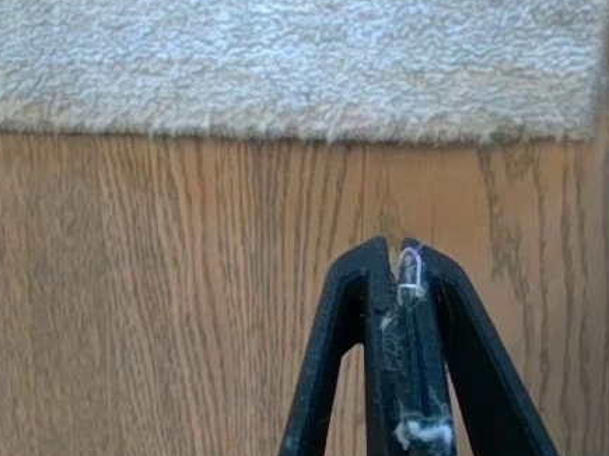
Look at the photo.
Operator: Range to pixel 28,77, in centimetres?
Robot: Estimated at 42.0 cm.
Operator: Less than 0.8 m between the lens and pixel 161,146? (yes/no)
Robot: yes
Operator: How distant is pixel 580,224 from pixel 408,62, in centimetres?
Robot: I'd say 12.3 cm.
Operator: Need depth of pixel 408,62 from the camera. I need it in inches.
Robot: Roughly 15.7 in.
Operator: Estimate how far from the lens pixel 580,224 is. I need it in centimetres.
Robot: Around 44.3 cm.
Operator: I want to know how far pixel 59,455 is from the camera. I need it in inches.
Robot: 19.7 in from the camera.
